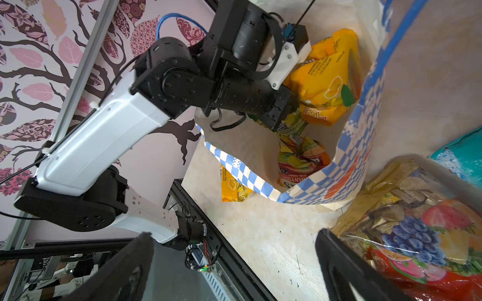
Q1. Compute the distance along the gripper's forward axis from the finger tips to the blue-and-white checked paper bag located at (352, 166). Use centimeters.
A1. around 8 centimeters

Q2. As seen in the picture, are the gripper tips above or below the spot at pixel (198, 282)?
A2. above

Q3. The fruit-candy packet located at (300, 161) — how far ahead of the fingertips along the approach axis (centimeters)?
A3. around 26 centimeters

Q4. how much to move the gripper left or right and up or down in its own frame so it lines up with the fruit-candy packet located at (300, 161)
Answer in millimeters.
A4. right by 142 millimeters, down by 111 millimeters

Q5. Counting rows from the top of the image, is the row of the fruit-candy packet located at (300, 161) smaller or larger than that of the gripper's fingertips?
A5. smaller

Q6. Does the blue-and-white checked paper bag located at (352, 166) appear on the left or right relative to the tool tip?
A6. right

